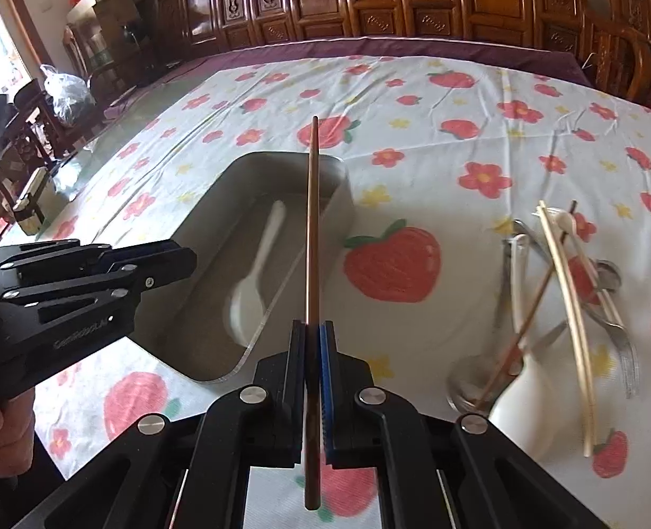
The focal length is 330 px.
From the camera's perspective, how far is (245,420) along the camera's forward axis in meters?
0.07

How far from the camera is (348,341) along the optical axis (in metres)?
0.23

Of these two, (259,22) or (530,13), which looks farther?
(259,22)

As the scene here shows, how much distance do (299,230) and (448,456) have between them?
0.25m

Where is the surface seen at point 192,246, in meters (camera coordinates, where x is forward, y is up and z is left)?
(0.274, 0.015, 0.118)

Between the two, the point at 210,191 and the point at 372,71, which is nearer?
the point at 210,191

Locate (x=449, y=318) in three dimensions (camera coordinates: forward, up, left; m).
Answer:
(0.220, -0.039, -0.089)

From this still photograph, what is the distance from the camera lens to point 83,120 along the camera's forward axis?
1.31 metres

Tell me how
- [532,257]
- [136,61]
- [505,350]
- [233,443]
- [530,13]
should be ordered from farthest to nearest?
[136,61]
[530,13]
[532,257]
[505,350]
[233,443]

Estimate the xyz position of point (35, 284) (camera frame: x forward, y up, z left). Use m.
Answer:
(0.122, -0.012, 0.153)

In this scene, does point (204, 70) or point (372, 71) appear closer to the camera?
point (372, 71)

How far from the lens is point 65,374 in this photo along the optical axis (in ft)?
0.81

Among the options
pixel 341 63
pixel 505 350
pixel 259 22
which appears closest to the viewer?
pixel 505 350

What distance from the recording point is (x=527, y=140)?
321 millimetres

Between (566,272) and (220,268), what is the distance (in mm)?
292

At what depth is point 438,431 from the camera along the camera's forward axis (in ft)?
0.24

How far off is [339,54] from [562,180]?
0.90m

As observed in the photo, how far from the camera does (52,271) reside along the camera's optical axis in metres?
0.13

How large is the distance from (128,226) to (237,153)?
17.7cm

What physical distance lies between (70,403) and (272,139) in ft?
1.33

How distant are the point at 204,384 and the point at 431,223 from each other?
220mm

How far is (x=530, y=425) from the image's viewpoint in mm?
141

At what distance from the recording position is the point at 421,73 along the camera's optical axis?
1.550 ft
